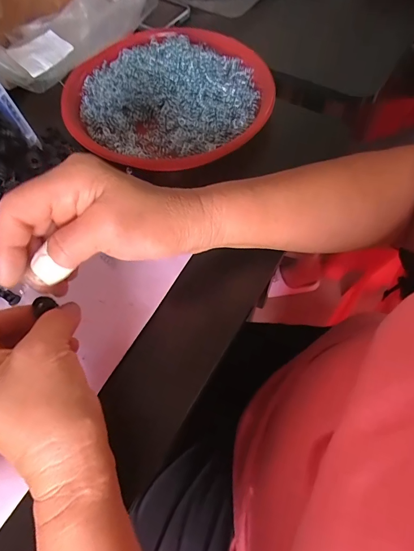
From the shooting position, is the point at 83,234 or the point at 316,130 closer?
the point at 83,234

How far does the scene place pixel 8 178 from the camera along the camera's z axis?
0.325 m

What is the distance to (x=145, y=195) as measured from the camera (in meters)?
0.213

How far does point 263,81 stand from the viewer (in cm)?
41.2

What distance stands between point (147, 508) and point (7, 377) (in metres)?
0.245

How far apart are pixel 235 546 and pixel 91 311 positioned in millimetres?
248

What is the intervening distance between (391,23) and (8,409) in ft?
3.044

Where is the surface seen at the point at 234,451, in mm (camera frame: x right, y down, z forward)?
(30, 187, 372)

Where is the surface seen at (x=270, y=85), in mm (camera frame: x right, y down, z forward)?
(72, -215, 396)

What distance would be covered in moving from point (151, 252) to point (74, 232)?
0.047 metres

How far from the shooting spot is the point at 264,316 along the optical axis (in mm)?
1099

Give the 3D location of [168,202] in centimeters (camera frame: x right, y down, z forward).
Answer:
(-2.5, -4.7, 22.4)

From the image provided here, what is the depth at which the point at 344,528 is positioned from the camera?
16.9cm

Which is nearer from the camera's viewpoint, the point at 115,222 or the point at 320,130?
the point at 115,222

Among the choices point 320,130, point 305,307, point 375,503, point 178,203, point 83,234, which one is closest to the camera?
point 375,503

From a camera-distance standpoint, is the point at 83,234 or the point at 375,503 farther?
the point at 83,234

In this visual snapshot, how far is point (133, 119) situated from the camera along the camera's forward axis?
1.316 feet

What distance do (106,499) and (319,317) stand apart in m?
0.978

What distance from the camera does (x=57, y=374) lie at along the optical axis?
190 millimetres

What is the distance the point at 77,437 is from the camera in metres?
0.184

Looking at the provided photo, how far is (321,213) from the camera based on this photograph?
0.272 meters

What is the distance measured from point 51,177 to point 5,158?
7.43 inches

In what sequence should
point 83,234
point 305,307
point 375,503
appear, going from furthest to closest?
1. point 305,307
2. point 83,234
3. point 375,503
